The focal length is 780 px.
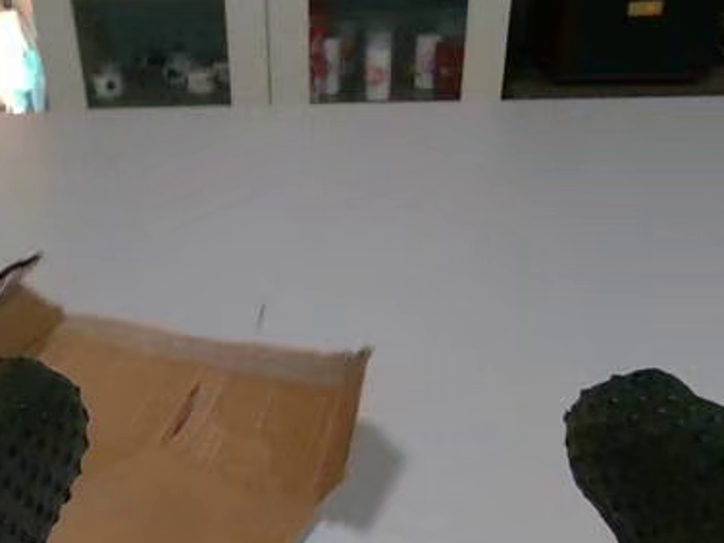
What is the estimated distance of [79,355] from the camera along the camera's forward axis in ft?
1.021

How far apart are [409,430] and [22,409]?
0.692ft

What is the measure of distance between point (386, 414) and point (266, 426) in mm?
50

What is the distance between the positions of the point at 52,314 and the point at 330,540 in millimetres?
174

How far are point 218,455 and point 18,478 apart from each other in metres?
0.185

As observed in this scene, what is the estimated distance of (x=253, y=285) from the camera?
385 millimetres

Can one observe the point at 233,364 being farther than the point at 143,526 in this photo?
Yes

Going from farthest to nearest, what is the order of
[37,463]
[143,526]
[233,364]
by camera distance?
1. [233,364]
2. [143,526]
3. [37,463]

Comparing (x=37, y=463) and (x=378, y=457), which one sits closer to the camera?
(x=37, y=463)

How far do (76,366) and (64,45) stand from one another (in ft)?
3.012

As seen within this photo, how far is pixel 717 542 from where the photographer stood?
0.079 m

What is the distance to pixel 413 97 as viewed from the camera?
3.852ft

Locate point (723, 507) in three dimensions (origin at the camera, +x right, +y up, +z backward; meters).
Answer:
(0.035, -0.023, -0.078)

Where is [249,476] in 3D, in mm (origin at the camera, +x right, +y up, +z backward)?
(-37, -68, -248)

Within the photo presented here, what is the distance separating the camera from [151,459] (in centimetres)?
25.6

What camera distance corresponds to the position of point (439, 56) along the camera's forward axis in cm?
114.8

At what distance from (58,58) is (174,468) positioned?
0.998 meters

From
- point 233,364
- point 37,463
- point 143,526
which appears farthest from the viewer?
point 233,364

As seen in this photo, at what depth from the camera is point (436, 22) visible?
3.692ft

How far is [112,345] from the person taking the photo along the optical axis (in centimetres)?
31.4

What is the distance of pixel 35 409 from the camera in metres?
0.085

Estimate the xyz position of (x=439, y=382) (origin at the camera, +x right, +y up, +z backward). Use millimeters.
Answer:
(30, -44, -310)

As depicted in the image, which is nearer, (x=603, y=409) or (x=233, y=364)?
(x=603, y=409)
